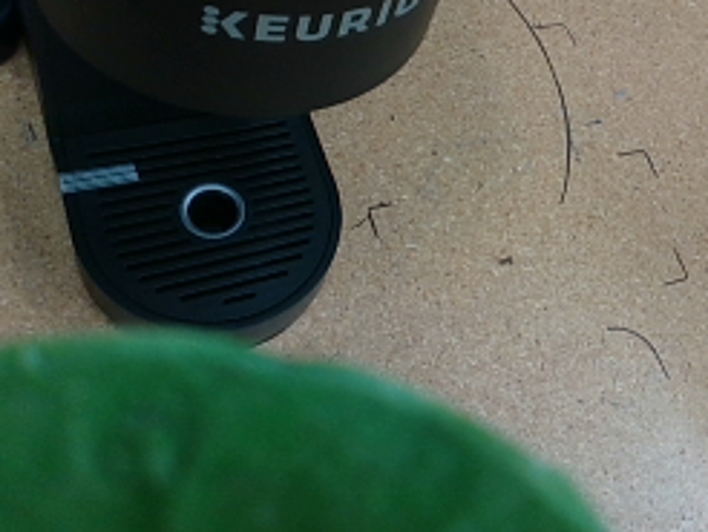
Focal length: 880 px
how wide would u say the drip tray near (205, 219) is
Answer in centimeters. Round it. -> 11 centimetres
